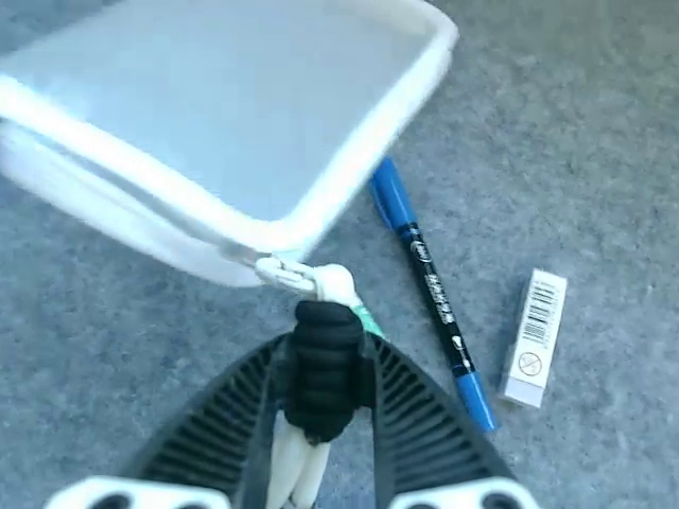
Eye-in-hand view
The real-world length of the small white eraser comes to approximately 2.4 inches.
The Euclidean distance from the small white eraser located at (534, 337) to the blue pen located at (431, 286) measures 2.0 inches.
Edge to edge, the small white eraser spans 0.7 inches.
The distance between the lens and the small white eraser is 8.4 inches.
